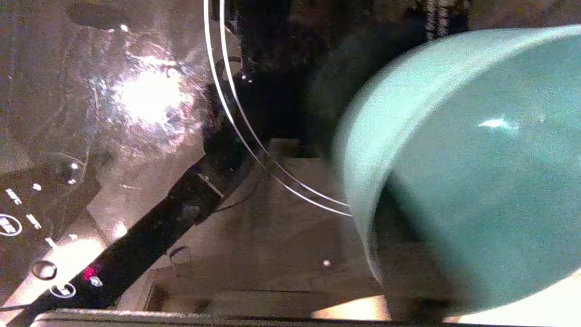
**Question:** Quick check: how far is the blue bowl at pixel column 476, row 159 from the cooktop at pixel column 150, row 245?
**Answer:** 17.6 centimeters

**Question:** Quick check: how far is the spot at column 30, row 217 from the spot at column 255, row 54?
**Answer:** 13.1 centimeters

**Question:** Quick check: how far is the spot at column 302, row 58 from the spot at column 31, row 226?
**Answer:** 15.0 centimeters

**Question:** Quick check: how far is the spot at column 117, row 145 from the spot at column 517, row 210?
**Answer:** 19.3 centimeters

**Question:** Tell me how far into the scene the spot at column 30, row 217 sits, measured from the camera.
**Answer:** 13.8 centimeters

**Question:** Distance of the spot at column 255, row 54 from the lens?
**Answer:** 11.9 centimeters

